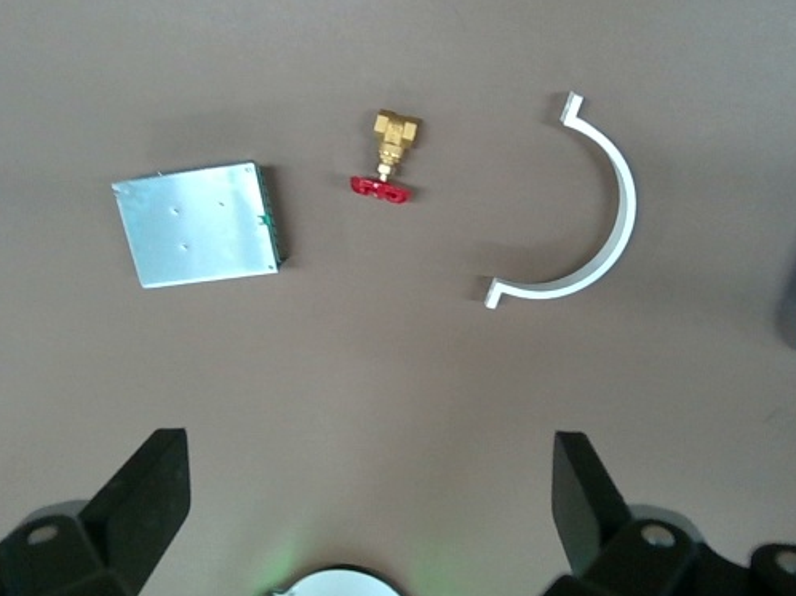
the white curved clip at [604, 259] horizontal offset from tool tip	0.180 metres right.
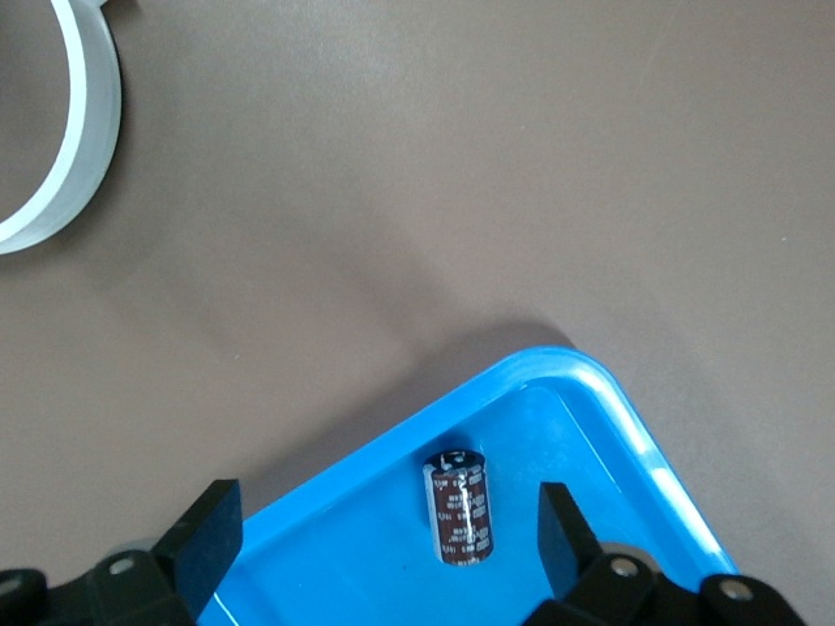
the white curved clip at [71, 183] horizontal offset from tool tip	0.152 metres left.
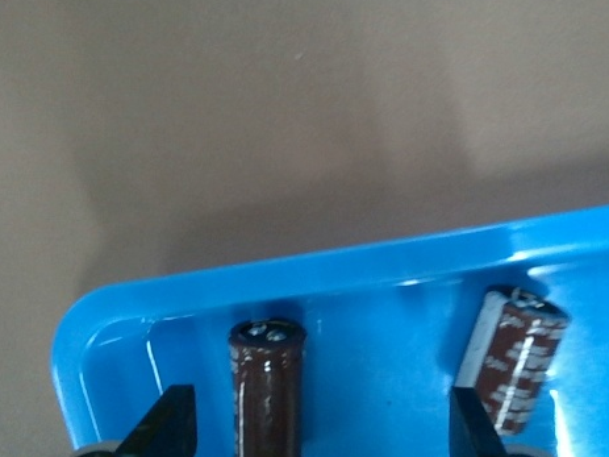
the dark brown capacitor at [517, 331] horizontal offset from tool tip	0.064 metres right.
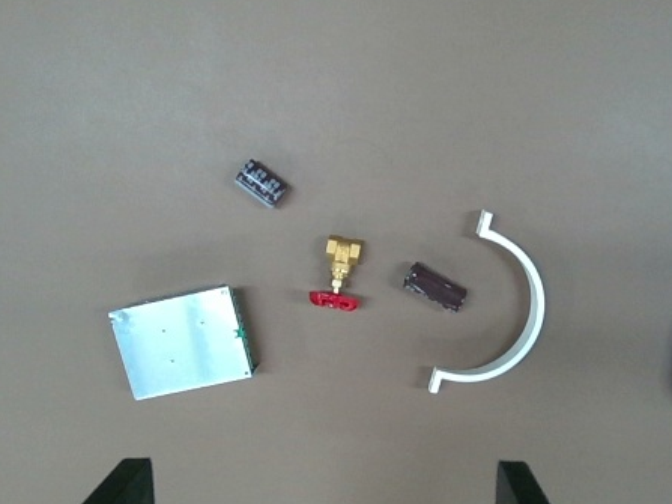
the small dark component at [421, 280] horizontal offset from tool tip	0.072 metres right.
